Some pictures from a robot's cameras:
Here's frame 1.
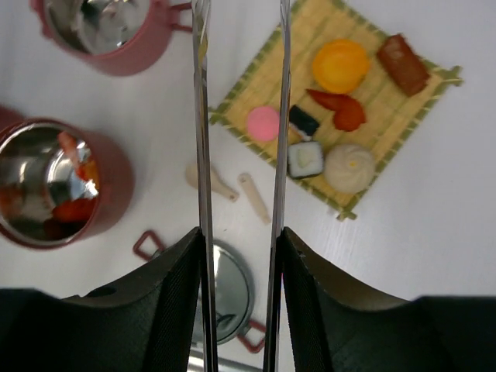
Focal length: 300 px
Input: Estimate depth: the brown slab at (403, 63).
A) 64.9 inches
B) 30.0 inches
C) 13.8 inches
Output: C
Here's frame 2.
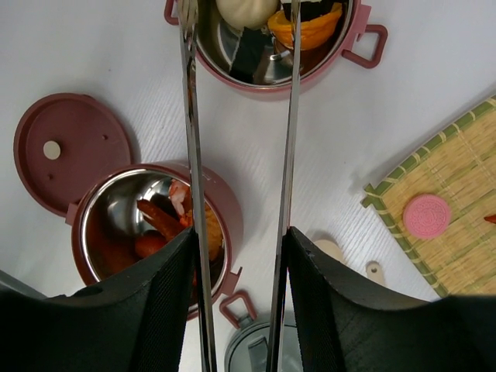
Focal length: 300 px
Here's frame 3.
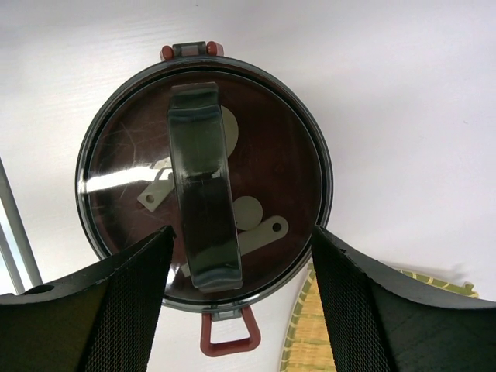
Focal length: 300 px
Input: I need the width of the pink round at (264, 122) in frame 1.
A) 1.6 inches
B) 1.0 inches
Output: A
